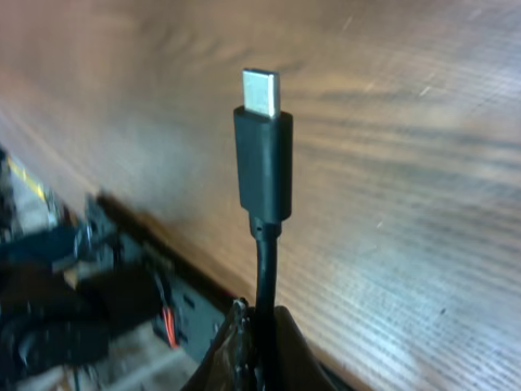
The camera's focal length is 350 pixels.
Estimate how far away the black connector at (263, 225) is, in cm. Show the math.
Real size ≈ 5.7 cm
Opposite edges: (263, 71), (263, 317)
Size in pixels = 317 - 71 = 246 px
Distance = focal length * real size / size in pixels = 350 * 5.7 / 246 = 8.1 cm
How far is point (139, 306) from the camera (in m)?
0.302
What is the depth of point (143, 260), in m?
0.341
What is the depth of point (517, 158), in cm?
17.4
